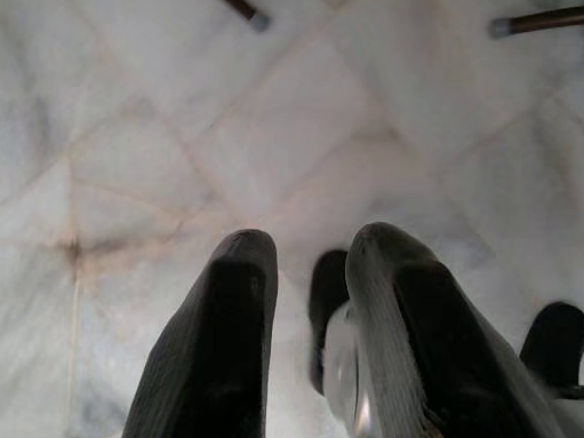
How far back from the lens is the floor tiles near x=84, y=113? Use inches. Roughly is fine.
Around 27 in

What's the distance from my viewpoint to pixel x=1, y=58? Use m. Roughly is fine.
Around 0.70 m

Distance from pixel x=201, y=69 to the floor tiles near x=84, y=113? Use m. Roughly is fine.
Around 0.19 m

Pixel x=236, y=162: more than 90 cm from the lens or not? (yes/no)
No

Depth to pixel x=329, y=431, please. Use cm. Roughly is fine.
Around 65 cm

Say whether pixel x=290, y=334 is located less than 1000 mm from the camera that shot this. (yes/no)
Yes

